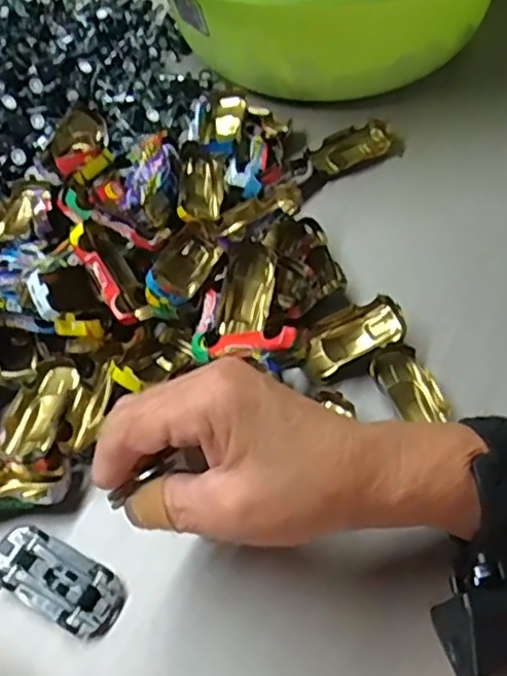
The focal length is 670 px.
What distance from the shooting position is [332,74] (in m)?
0.49

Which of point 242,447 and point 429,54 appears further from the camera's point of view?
point 429,54

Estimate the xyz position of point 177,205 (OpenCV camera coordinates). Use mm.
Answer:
(-49, -85, 428)

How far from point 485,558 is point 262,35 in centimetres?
37.7

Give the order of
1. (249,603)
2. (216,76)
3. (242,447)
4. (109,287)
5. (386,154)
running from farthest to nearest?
(216,76) → (386,154) → (109,287) → (249,603) → (242,447)

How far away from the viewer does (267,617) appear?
31.2cm

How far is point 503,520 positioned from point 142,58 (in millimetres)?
468

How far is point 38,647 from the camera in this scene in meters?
0.31

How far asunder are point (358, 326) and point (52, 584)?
0.688 feet

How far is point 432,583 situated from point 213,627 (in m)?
0.10

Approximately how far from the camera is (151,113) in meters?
0.49

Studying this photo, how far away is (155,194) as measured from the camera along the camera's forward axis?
42.2cm

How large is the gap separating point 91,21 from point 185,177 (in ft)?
0.79

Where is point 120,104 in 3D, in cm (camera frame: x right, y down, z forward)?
(-10.2, -17.9, 51.0)

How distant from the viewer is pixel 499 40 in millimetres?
592

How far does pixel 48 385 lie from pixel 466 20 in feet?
1.32

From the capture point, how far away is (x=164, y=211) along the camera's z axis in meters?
0.42

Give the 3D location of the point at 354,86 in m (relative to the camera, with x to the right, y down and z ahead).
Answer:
(0.077, -0.191, 0.501)

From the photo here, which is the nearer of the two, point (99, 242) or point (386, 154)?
point (99, 242)

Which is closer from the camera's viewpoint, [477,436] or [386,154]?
[477,436]

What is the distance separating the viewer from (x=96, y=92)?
1.688 feet

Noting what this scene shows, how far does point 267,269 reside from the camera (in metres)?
0.41

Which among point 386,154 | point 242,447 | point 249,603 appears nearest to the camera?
point 242,447
